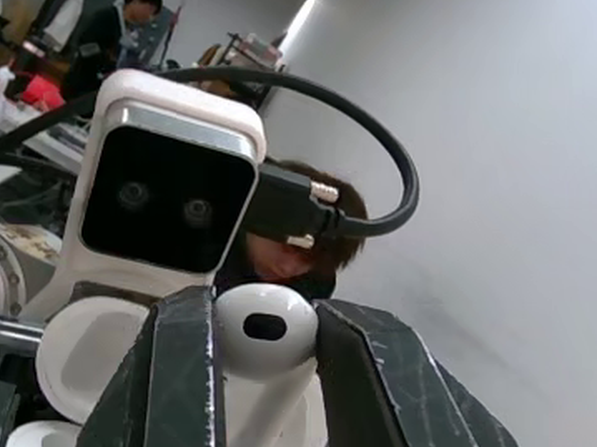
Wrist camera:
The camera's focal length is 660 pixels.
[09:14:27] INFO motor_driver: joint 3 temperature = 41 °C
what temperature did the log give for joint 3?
the log gave 41 °C for joint 3.

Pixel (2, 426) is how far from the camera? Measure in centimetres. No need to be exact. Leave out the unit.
12

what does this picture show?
a gripper holding a white earbud-like object, with a camera-like device, a person and a messy workspace behind it.

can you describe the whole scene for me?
two dark, scuffed gripper fingers are holding what looks like a white earbud in front of the camera. behind it there's a white device with a glossy black face and a thick black cable looping out of it. a person with brown hair is partly hidden behind that, with a cluttered work area on the left and a plain pale wall on the right.

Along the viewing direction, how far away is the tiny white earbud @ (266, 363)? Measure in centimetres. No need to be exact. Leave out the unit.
10

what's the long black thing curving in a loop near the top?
a black cable

